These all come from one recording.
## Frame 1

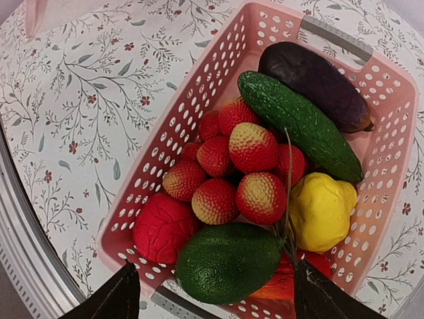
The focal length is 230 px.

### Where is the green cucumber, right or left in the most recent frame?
right

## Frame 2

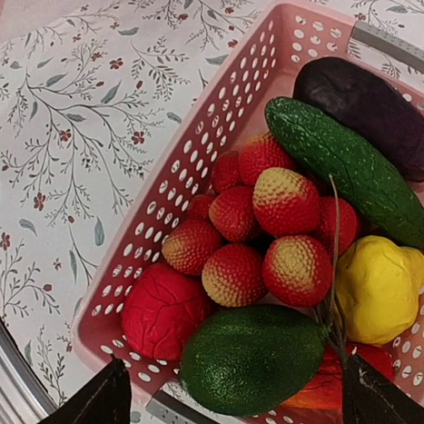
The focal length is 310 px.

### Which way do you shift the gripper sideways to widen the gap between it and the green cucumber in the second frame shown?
left

